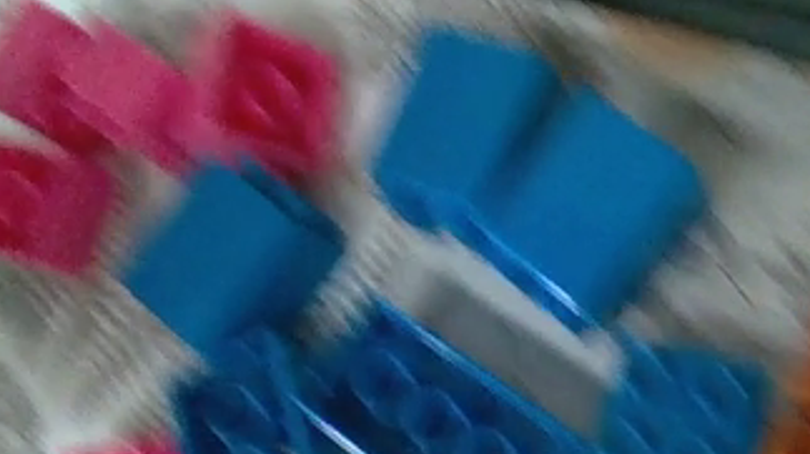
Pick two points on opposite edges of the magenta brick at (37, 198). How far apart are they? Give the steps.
Actual size ≈ 3.0 cm
Endpoints: (17, 258), (54, 152)
Size in the image = √((54 − 17)² + (258 − 152)²) = 112 px
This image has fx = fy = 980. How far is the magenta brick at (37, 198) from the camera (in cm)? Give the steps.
Depth = focal length × actual size / size in the image = 980 × 3.0 / 112 = 26.2 cm
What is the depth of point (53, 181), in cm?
25.8
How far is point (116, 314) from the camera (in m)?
0.273
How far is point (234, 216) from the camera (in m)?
0.230
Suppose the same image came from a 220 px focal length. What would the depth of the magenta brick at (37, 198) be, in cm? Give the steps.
Depth = focal length × actual size / size in the image = 220 × 3.0 / 112 = 5.9 cm
